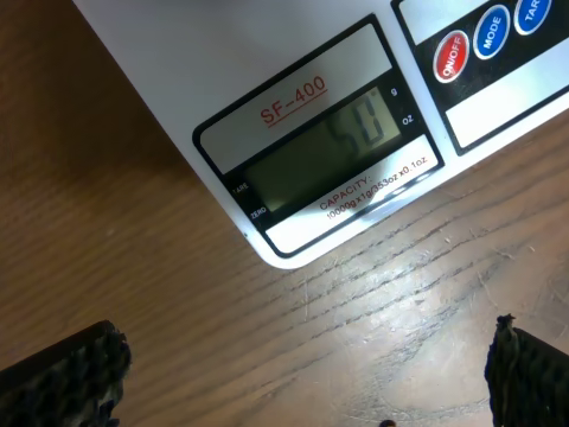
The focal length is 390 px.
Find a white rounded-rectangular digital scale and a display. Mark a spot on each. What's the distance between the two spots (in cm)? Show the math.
White rounded-rectangular digital scale: pixel (330, 102), depth ≈ 12.4 cm
Display: pixel (309, 164), depth ≈ 13.1 cm
Difference in the image plane ≈ 2.0 cm
Depth difference = 13.1 − 12.4 = 0.7 cm
Distance = √(difference in the image plane² + depth difference²) = √(2.0² + 0.7²) = 2.1 cm
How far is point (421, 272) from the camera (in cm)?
16.5
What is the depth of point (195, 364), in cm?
17.1
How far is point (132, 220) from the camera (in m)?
0.152
